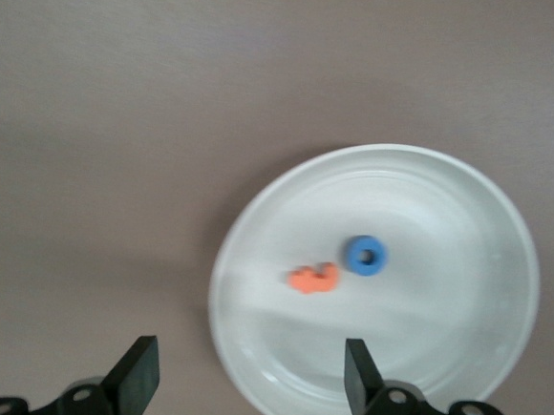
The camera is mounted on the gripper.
Find the orange letter in the camera frame (x right, y up, z forward) and report its coordinates in mm.
Answer:
22, -41, 237
